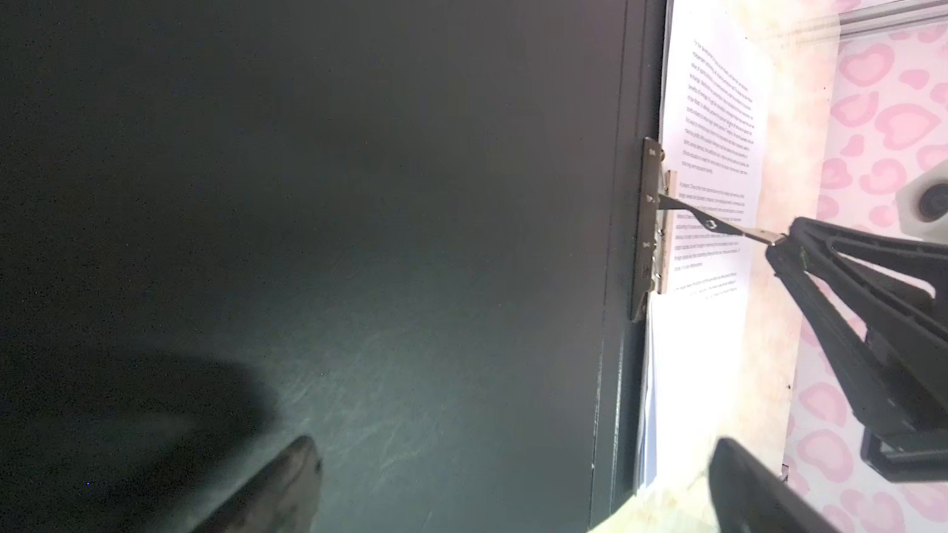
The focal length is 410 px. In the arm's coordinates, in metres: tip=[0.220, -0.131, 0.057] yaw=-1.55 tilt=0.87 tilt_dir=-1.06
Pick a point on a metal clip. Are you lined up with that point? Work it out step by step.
Metal clip: at (652, 223)
Where the gripper would land if lowered vertically: (397, 393)
Gap right in the image ≈ 0.164 m
Gap up in the image ≈ 0.039 m
Image right, in the arm's axes = (cos(yaw), sin(yaw)) = (cos(-1.55), sin(-1.55)) = (0.021, -1.000)
Image up, in the arm's axes = (-sin(yaw), cos(yaw)) = (1.000, 0.021)
Move = gap right × image right + gap up × image up = 0.164 × (0.021, -1.000) + 0.039 × (1.000, 0.021) = (0.042, -0.163) m
New position = tip + move = (0.220, -0.131) + (0.042, -0.163) = (0.262, -0.294) m
Distance to move = √(0.042² + (-0.163)²) = 0.168 m
Lined up (within 0.02 m)? 0.168 ≥ 0.02, so no
